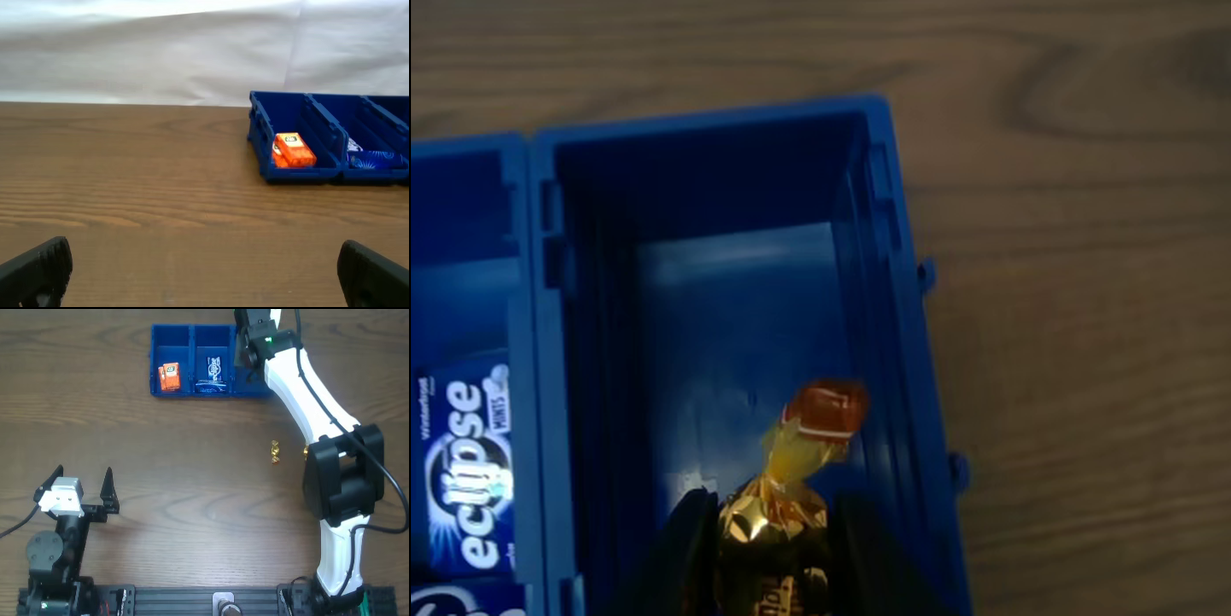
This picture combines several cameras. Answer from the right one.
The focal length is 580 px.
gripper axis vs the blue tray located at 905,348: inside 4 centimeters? yep
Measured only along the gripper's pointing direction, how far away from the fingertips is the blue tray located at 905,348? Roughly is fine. Around 2 inches forward.
